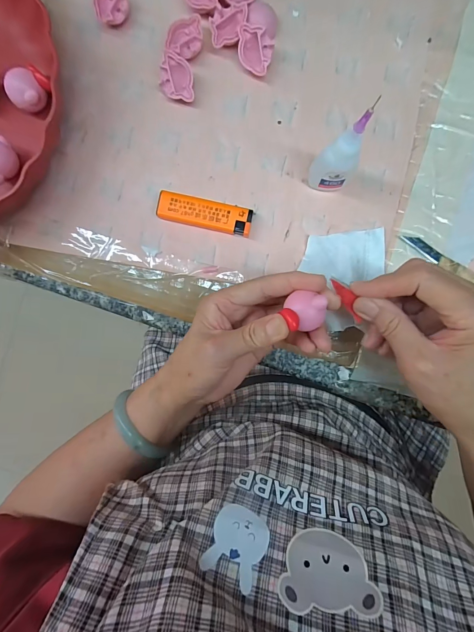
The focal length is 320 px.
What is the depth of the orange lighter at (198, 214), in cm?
27.3
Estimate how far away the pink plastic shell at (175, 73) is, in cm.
26.9
